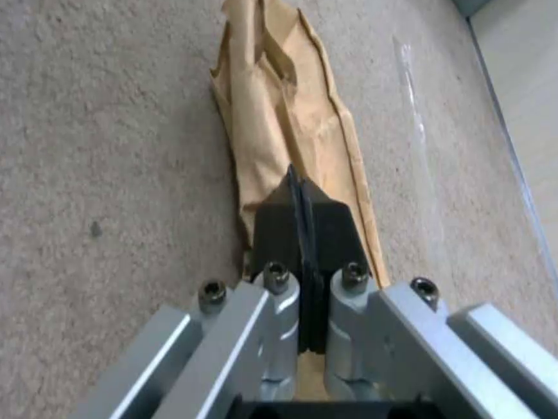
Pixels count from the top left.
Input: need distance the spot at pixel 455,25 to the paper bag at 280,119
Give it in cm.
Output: about 76.5 centimeters
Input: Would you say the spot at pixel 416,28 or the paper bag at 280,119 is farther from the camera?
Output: the spot at pixel 416,28
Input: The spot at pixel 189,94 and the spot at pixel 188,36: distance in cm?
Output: about 3.6 centimeters
